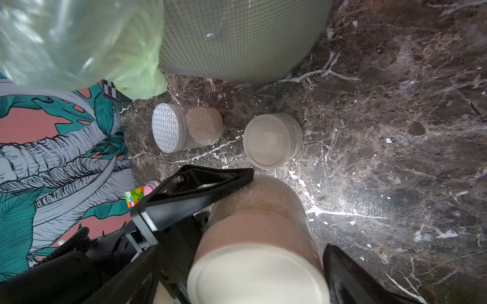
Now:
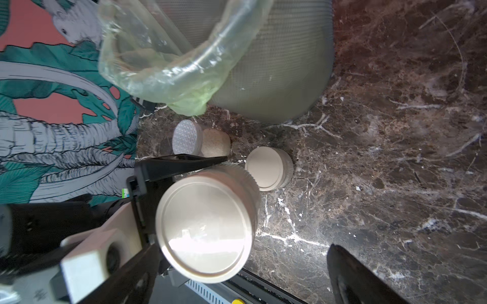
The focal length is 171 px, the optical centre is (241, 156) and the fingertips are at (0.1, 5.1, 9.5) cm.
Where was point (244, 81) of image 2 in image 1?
[206, 21]
